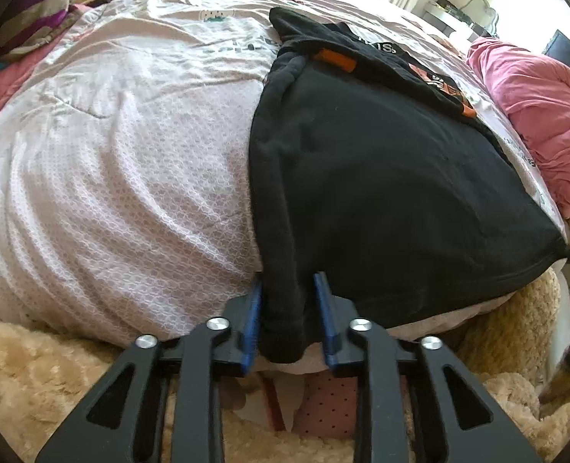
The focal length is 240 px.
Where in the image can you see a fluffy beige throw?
(38, 381)

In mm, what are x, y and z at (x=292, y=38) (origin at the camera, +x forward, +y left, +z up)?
(208, -8, 224)

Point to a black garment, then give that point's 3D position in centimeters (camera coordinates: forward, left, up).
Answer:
[384,178], at (15.4, -7.0, 3.7)

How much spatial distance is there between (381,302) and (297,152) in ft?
0.349

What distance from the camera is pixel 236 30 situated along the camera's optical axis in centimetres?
23.8

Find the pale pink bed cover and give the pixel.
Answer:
[115,178]

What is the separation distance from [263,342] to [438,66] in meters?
0.685

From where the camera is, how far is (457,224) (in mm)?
162

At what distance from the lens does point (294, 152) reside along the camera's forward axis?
141mm

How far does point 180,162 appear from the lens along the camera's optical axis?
5.04 inches

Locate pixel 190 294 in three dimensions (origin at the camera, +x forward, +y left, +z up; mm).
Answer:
(105, 46, -30)

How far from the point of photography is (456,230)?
160mm

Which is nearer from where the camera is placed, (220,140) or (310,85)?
(220,140)

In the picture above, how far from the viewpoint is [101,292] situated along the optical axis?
0.093 metres

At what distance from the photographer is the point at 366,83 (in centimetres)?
22.0

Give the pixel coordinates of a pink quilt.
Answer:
[537,106]

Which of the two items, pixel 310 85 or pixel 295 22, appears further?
pixel 295 22

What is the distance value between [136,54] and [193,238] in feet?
0.855

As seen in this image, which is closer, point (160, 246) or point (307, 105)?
point (160, 246)

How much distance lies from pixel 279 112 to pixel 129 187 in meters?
0.110

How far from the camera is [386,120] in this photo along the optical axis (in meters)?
0.186
